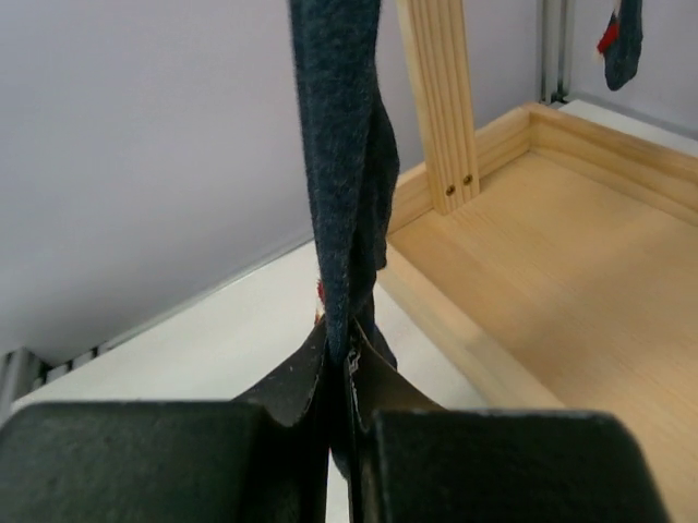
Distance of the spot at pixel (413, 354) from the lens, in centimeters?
33.0

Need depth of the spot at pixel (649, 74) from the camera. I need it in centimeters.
44.7

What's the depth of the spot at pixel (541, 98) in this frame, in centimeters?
57.2

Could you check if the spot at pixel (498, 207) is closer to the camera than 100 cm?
Yes.

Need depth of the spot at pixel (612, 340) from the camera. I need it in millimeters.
289

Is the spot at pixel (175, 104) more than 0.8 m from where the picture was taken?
No.

